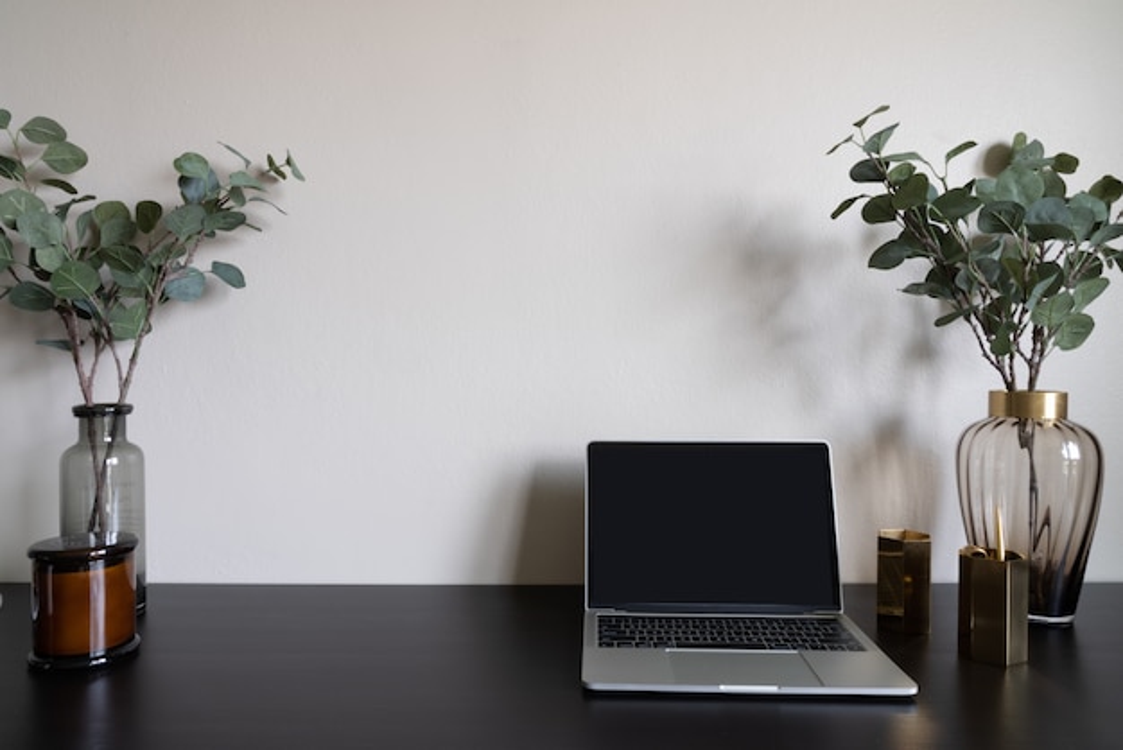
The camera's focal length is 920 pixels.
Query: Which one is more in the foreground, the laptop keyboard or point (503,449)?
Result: Pretty sure it's the laptop keyboard.
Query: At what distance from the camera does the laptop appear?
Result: The laptop sits about 937 mm away.
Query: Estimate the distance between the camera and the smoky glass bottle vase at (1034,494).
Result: Its depth is about 929 mm.
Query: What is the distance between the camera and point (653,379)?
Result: Around 1052 mm.
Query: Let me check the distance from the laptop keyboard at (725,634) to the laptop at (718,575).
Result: Best guess: 81 mm.
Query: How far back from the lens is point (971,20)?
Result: Somewhere near 1049 mm.
